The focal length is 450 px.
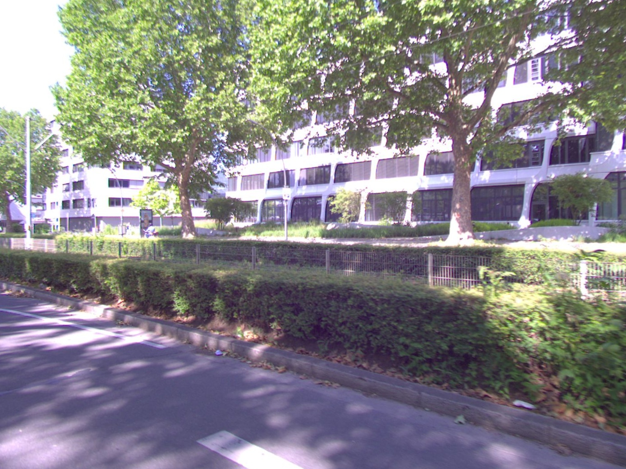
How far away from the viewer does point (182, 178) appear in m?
40.0

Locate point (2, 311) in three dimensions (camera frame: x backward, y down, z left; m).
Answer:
(-8.24, 1.34, 5.61)

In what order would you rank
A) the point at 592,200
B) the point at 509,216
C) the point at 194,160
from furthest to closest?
the point at 194,160, the point at 509,216, the point at 592,200

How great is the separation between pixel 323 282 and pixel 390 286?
1951 millimetres

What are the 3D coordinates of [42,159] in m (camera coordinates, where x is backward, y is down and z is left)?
(-69.83, -11.31, 41.91)

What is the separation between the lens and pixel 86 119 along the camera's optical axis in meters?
32.7

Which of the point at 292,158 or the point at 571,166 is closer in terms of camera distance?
the point at 571,166

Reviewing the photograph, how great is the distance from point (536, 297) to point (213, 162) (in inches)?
1693

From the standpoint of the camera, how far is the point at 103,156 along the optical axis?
116 feet

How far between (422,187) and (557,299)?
120 ft

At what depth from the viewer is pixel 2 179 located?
6719 cm

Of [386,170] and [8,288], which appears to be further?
[386,170]

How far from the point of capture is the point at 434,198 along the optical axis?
43.8 metres

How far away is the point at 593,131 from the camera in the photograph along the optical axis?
113 ft

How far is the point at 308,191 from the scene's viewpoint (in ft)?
180

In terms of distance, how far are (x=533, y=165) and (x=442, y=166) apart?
8.24 metres

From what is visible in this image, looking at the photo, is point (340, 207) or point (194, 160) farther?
point (194, 160)

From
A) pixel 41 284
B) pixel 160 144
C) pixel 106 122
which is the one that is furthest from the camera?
pixel 160 144

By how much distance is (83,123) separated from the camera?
32.9 m

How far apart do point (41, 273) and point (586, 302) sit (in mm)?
11819

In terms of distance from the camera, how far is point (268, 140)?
3889cm

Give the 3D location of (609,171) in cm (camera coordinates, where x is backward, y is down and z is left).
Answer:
(-2897, -397, -1932)

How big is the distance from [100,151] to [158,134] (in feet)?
24.1
